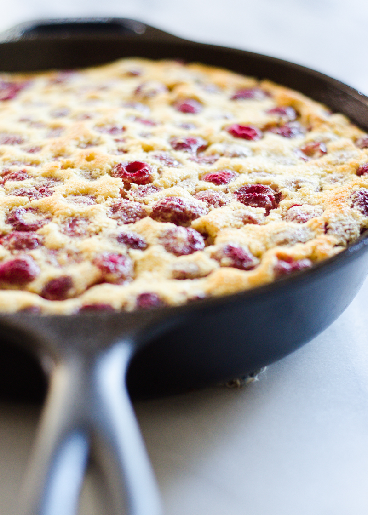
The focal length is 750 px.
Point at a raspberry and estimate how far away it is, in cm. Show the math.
Pixel: (177, 210)
Opposite edges: (152, 210), (206, 211)
Size in the image = √((206 - 152)² + (211 - 210)²) = 54 px
Actual size ≈ 2.2 cm
Depth = focal length · actual size / size in the image = 750 · 2.2 / 54 = 30.6 cm
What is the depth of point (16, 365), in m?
0.245
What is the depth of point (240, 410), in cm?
27.6
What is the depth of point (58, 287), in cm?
26.8
